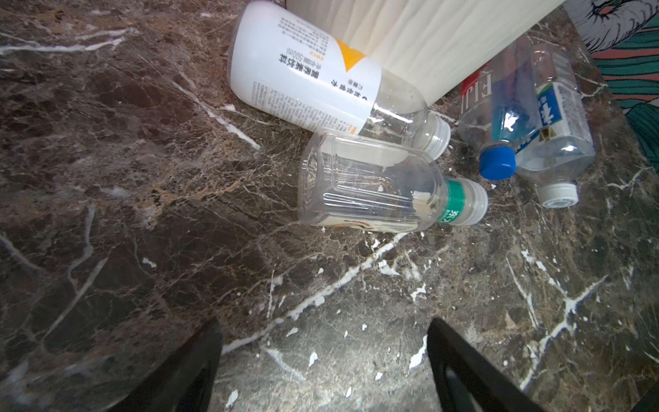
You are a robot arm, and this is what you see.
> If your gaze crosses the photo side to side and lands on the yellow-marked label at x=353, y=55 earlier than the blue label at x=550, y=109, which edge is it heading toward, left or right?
right
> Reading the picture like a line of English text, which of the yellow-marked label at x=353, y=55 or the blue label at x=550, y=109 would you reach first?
the yellow-marked label
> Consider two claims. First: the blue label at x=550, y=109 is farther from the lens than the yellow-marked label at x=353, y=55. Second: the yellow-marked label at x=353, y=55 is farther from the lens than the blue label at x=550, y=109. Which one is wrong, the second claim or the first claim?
the second claim
